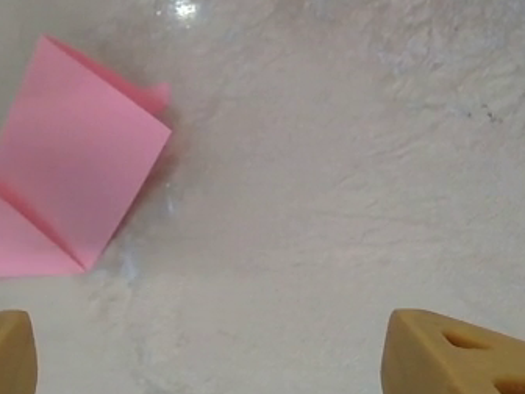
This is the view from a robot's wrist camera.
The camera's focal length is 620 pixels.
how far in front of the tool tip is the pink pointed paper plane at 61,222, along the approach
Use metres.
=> About 0.232 metres along the axis.
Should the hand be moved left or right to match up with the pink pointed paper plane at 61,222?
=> Hmm, left.
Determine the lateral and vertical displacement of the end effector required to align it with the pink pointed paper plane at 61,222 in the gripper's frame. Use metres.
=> Move 0.090 metres to the left and 0.151 metres down.
